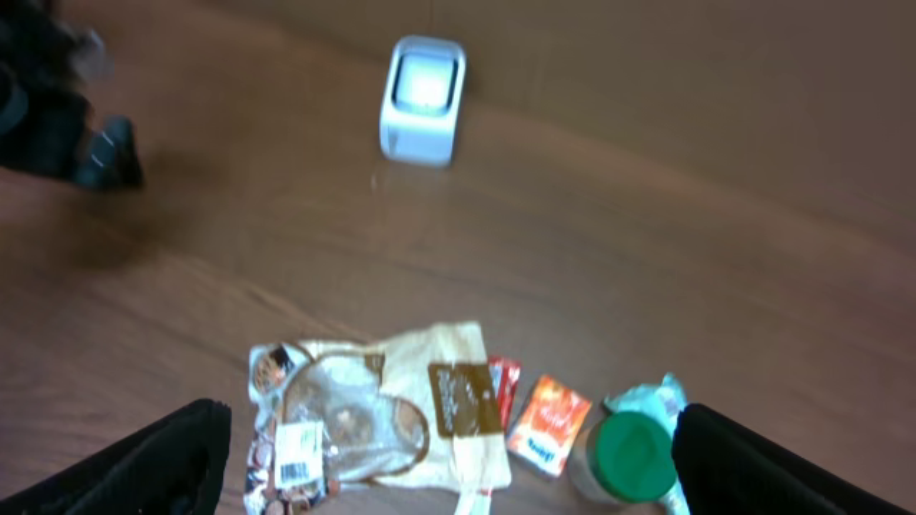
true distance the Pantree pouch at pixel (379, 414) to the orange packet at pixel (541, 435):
0.146 metres
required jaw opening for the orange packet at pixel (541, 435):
0.050 metres
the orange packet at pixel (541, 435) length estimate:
0.072 metres
